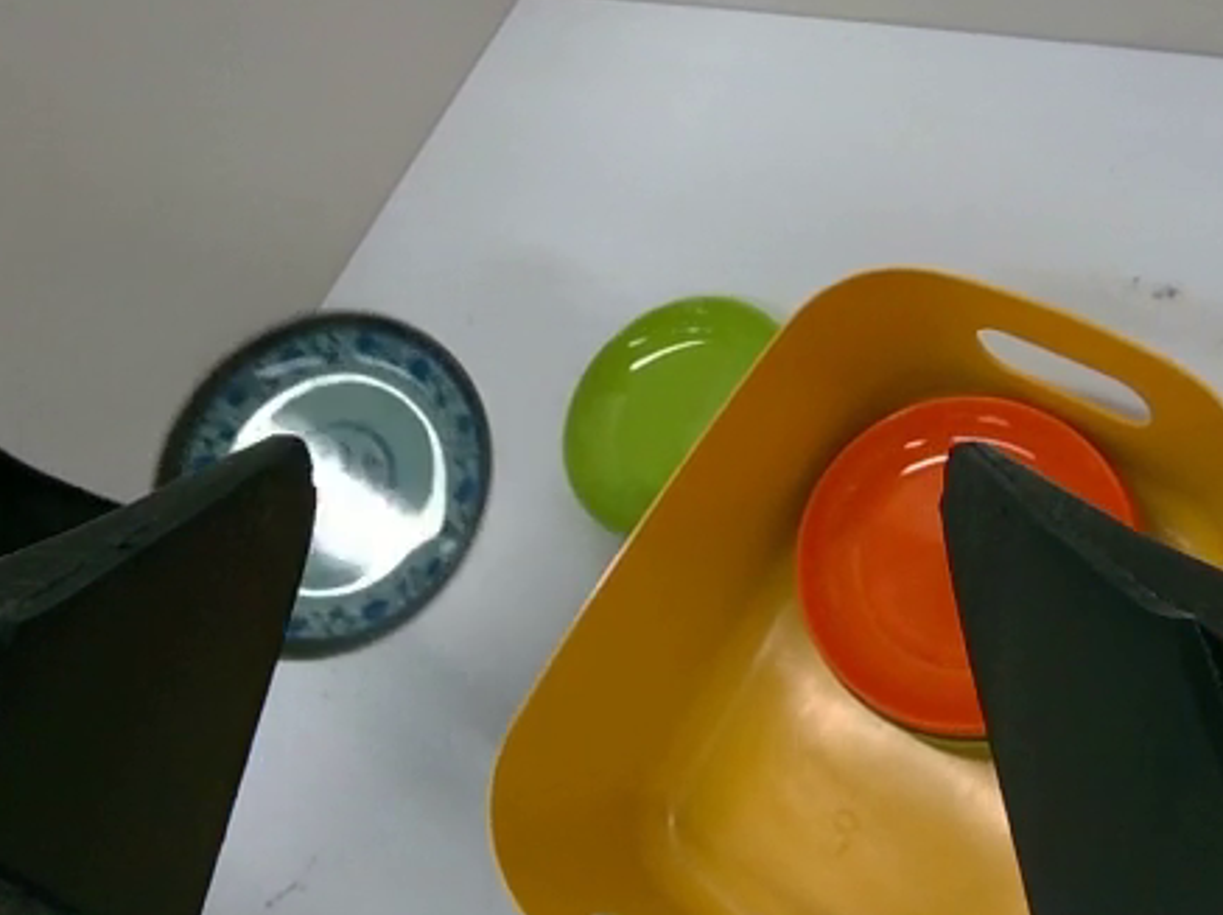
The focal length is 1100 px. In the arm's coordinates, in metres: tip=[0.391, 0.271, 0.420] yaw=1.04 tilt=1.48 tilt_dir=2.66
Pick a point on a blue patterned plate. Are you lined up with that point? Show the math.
Blue patterned plate: at (390, 415)
Where the gripper would land if it went straight down: (1106, 865)
Gap right in the image ≈ -0.217 m
Gap up in the image ≈ 0.156 m
Image right, in the arm's axes = (cos(yaw), sin(yaw)) = (cos(1.04), sin(1.04)) = (0.506, 0.862)
Image up, in the arm's axes = (-sin(yaw), cos(yaw)) = (-0.862, 0.506)
Move = gap right × image right + gap up × image up = -0.217 × (0.506, 0.862) + 0.156 × (-0.862, 0.506) = (-0.244, -0.108) m
Target = tip + move = (0.391, 0.271) + (-0.244, -0.108) = (0.147, 0.163) m
Distance to move = √((-0.244)² + (-0.108)²) = 0.267 m
Lined up (within 0.02 m)? 0.267 ≥ 0.02, so no
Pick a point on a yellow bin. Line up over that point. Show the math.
Yellow bin: at (692, 790)
Where the gripper would land if it went straight down: (1106, 865)
Gap right in the image ≈ -0.181 m
Gap up in the image ≈ 0.043 m
Image right, in the arm's axes = (cos(yaw), sin(yaw)) = (cos(1.04), sin(1.04)) = (0.506, 0.862)
Image up, in the arm's axes = (-sin(yaw), cos(yaw)) = (-0.862, 0.506)
Move = gap right × image right + gap up × image up = -0.181 × (0.506, 0.862) + 0.043 × (-0.862, 0.506) = (-0.129, -0.134) m
Target = tip + move = (0.391, 0.271) + (-0.129, -0.134) = (0.262, 0.137) m
Distance to move = √((-0.129)² + (-0.134)²) = 0.186 m
Lined up to begin with (within 0.02 m)? 0.186 ≥ 0.02, so no
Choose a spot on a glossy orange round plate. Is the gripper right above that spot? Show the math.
Glossy orange round plate: at (874, 580)
Where the gripper would land if it went straight down: (1106, 865)
Gap right in the image ≈ -0.074 m
Gap up in the image ≈ 0.122 m
Image right, in the arm's axes = (cos(yaw), sin(yaw)) = (cos(1.04), sin(1.04)) = (0.506, 0.862)
Image up, in the arm's axes = (-sin(yaw), cos(yaw)) = (-0.862, 0.506)
Move = gap right × image right + gap up × image up = -0.074 × (0.506, 0.862) + 0.122 × (-0.862, 0.506) = (-0.143, -0.002) m
Target = tip + move = (0.391, 0.271) + (-0.143, -0.002) = (0.248, 0.269) m
Distance to move = √((-0.143)² + (-0.002)²) = 0.143 m
Lined up (within 0.02 m)? 0.143 ≥ 0.02, so no
